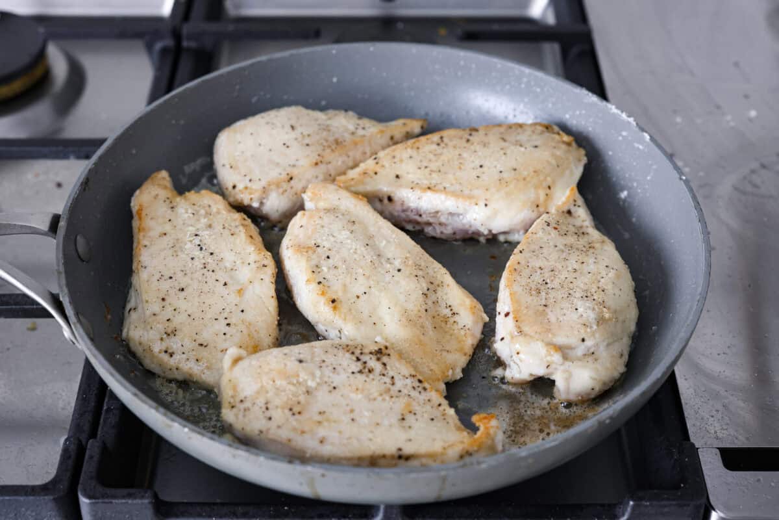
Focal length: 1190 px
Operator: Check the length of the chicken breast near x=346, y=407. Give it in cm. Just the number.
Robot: 13.4
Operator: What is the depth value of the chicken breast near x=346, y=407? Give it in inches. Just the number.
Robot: 22.2
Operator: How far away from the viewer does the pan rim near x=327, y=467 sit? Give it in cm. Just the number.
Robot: 51.1
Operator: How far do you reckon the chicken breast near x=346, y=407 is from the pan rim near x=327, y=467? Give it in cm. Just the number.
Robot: 5.7
